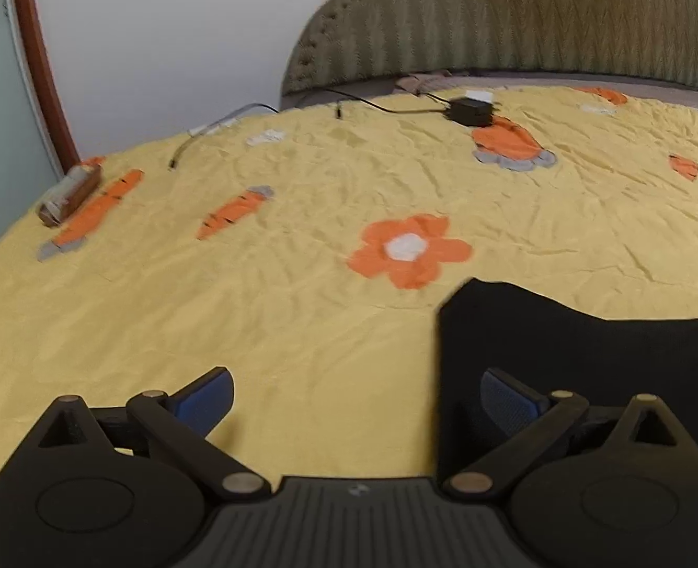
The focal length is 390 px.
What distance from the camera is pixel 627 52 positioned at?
905 millimetres

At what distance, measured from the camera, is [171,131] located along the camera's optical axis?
40.60 inches

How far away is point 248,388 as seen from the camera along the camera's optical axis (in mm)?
213

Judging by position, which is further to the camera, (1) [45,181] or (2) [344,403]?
(1) [45,181]

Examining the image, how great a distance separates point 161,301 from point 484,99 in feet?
1.759

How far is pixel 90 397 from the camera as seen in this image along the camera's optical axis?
0.638 feet

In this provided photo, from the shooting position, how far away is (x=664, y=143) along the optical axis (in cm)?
41.6

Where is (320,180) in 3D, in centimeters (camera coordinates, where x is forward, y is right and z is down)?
(41.4, -3.1, -11.2)

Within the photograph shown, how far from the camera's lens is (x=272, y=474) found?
171 millimetres

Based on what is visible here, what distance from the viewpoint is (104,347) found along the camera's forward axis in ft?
0.771

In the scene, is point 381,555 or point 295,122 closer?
point 381,555

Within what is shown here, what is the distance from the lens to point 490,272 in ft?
0.868

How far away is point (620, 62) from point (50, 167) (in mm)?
1923

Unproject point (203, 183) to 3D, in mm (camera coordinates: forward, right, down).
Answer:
(471, -189, -129)

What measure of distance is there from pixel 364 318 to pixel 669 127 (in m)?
0.666

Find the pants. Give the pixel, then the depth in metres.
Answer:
(604, 364), 0.161 metres

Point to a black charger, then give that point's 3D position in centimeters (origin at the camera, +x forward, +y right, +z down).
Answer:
(471, 111), at (51.3, 17.8, -25.3)

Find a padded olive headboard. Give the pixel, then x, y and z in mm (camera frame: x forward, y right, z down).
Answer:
(526, 23), at (874, 515, -765)

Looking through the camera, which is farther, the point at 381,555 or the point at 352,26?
the point at 352,26

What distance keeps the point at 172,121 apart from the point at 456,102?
86.5 cm

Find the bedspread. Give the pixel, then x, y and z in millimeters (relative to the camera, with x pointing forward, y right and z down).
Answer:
[317, 311], at (258, -21, 18)
